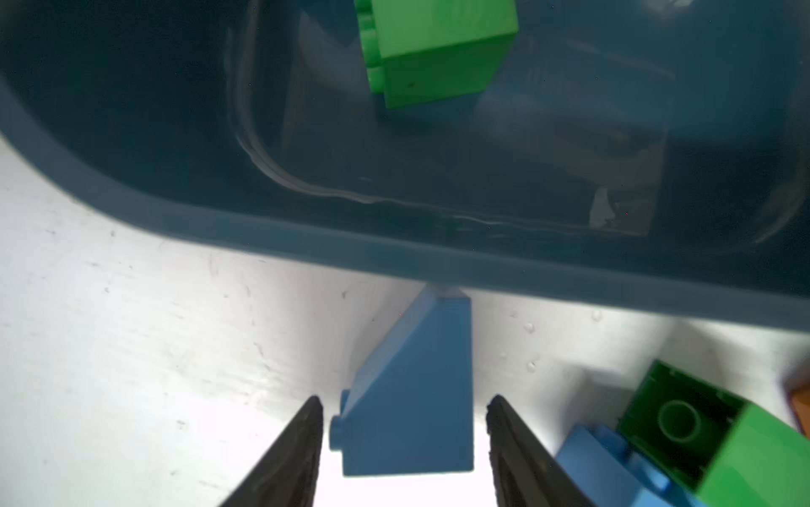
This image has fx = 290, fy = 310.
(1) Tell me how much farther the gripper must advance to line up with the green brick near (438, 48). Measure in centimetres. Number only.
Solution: 3.1
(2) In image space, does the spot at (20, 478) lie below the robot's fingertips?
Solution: yes
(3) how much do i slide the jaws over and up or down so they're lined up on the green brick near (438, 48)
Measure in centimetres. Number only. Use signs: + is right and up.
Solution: 1.1, 9.8
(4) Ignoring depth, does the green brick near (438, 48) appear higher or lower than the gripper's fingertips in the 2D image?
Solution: higher
